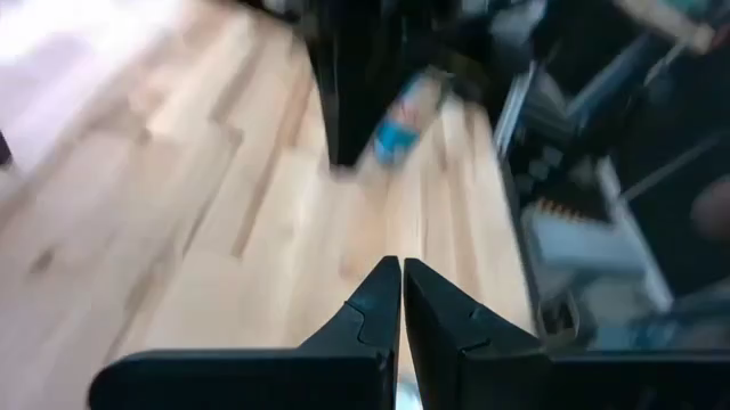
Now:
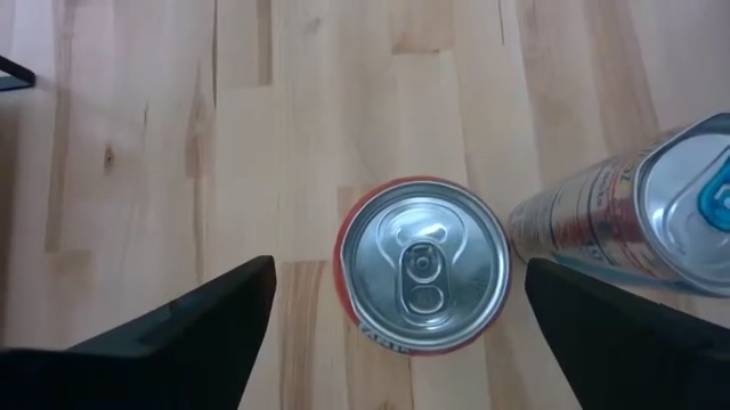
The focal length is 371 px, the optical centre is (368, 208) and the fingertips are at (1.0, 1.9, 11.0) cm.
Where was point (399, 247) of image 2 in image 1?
out of view
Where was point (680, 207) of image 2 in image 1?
out of view
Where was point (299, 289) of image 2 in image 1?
out of view
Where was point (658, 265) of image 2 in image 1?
out of view
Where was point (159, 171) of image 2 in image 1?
[95, 293]
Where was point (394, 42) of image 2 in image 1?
[341, 268]
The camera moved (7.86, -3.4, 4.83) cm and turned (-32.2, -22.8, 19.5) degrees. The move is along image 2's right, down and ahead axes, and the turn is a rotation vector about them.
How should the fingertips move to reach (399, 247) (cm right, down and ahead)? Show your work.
Same point in image 1: out of view, so can't triangulate
Depth by eye ~ 11.9 cm
Right of the camera = (x - centre x) * depth / focal length = (399 - 368) * 11.9 / 371 = 1.0 cm
Down from the camera = (y - centre y) * depth / focal length = (247 - 208) * 11.9 / 371 = 1.3 cm
From the fingertips = (right, down, depth) - fingertips = (1.0, 1.3, 11.9) - (1.0, 1.9, 11.0) = (0.0, -0.6, 0.9) cm
Between the fingers? maybe
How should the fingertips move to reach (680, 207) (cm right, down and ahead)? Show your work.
Same point in image 1: out of view, so can't triangulate
Depth by eye ~ 10.3 cm
Right of the camera = (x - centre x) * depth / focal length = (680 - 368) * 10.3 / 371 = 8.7 cm
Down from the camera = (y - centre y) * depth / focal length = (207 - 208) * 10.3 / 371 = 0.0 cm
From the fingertips = (right, down, depth) - fingertips = (8.7, 0.0, 10.3) - (1.0, 1.9, 11.0) = (7.7, -1.9, -0.7) cm
Between the fingers? no
